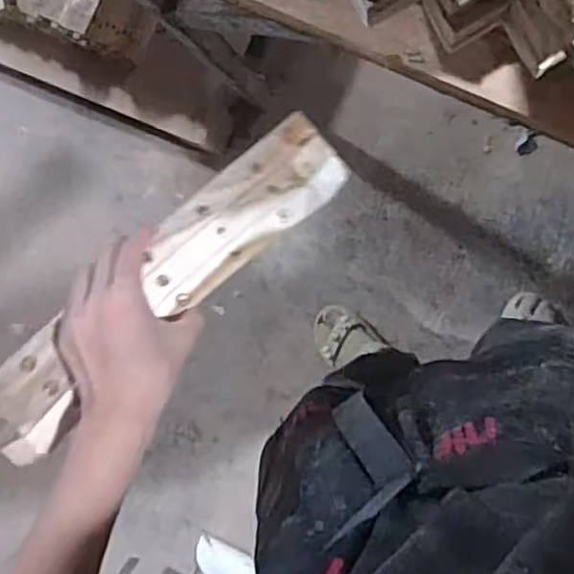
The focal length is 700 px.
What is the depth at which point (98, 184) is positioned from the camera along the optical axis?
1401 mm

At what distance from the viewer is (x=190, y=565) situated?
4.595 feet

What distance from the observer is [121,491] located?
1.432ft

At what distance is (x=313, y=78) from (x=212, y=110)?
237mm

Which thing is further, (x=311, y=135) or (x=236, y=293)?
(x=236, y=293)

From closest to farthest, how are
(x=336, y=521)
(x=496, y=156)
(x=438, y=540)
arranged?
(x=438, y=540)
(x=336, y=521)
(x=496, y=156)

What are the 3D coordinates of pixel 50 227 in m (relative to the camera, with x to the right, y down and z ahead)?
(-0.474, -0.128, 1.443)

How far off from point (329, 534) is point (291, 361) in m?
0.916

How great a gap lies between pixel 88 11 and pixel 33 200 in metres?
0.521

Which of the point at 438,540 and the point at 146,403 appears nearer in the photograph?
the point at 438,540

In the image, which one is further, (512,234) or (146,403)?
(512,234)

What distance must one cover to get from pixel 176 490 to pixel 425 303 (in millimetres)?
581

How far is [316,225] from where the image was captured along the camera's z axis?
1.321 m

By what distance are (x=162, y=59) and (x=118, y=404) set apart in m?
0.931

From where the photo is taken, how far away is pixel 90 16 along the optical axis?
104.9 cm

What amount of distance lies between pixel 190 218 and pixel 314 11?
7.21 inches

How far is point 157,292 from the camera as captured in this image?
51.8 centimetres

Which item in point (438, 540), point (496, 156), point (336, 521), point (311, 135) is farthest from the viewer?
point (496, 156)

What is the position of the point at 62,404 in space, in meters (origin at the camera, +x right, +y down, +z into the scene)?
(-0.146, 0.073, 0.488)

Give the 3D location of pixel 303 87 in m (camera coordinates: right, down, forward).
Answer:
(0.033, -0.399, 1.349)

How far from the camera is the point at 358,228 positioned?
1.315 meters

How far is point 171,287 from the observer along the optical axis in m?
0.519

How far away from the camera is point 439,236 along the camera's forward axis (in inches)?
50.99
